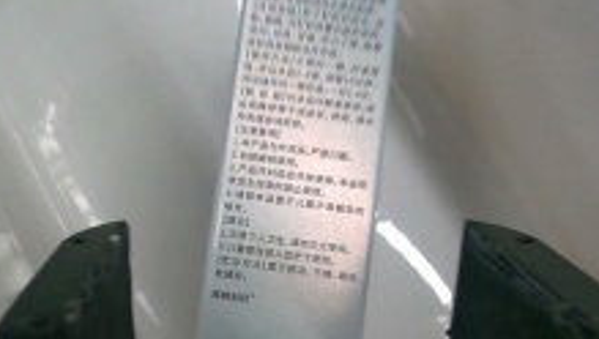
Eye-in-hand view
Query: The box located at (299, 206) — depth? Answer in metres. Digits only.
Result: 0.126
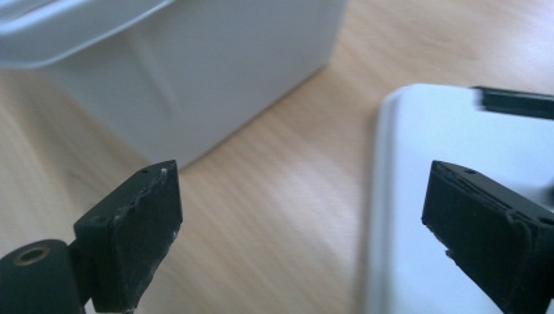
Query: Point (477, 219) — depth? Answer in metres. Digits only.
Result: 0.073
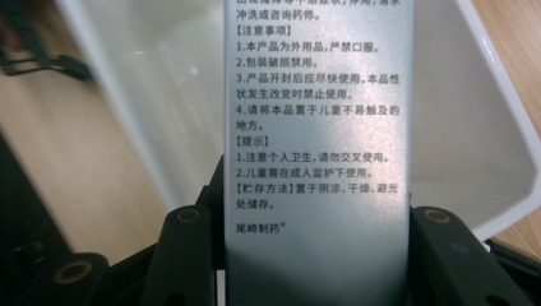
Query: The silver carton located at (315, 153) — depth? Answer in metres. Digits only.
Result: 0.064
